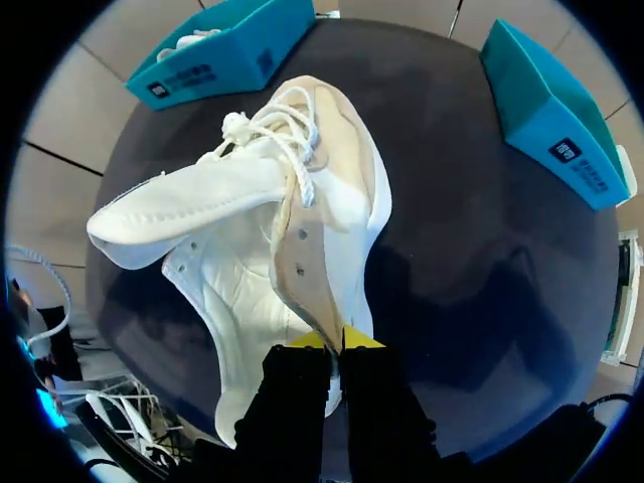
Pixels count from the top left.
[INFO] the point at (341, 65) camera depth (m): 0.266
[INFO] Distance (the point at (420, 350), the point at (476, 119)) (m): 0.356
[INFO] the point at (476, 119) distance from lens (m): 0.239
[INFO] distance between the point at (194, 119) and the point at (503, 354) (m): 0.660
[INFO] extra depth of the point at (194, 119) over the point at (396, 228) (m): 0.048
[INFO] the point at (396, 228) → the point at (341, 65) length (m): 0.301
